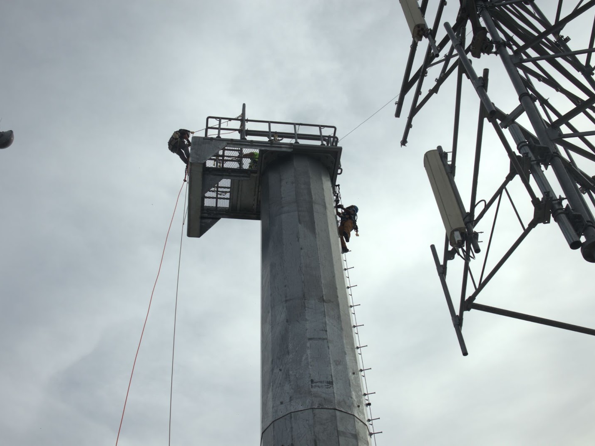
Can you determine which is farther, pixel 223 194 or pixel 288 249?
pixel 223 194

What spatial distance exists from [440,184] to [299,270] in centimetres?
467

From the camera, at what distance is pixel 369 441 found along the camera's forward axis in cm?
1177

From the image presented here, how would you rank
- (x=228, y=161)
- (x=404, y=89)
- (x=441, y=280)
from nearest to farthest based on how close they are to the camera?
1. (x=441, y=280)
2. (x=404, y=89)
3. (x=228, y=161)

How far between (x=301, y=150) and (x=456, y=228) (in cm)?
787

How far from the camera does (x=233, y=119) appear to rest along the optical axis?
17469mm

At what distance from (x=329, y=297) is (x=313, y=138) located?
6.34 m

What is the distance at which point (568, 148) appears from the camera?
8693 mm

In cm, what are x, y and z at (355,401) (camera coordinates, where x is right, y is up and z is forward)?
(136, -421, 1189)

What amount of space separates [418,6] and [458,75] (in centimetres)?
249

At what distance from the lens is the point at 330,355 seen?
12.2 meters

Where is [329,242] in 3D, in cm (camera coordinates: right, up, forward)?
(93, -55, 1470)

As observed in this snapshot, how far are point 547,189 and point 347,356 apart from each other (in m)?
7.02

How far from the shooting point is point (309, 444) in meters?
10.9

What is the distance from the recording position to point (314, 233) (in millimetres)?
14578

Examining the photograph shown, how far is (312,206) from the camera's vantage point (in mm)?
15256

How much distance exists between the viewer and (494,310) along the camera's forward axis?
8.47m

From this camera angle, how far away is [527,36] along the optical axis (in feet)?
36.0

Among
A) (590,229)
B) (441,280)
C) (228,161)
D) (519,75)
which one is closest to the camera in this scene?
(590,229)

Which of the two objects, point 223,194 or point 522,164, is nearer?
point 522,164

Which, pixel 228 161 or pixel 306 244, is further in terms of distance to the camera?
pixel 228 161

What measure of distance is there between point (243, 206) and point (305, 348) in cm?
753

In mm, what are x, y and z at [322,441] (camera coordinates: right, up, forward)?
(547, -4754, 10945)
